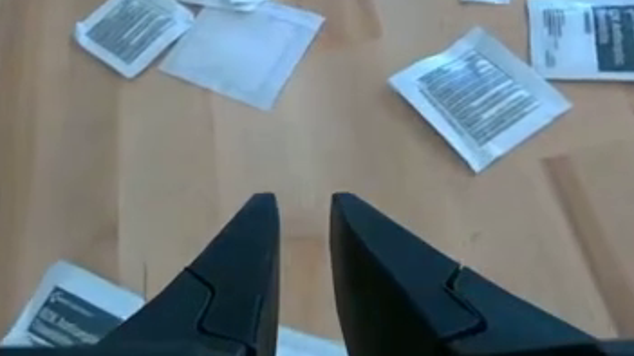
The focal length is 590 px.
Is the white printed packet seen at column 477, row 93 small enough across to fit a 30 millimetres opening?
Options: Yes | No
No
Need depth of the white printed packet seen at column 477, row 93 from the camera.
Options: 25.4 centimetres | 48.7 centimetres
25.4 centimetres
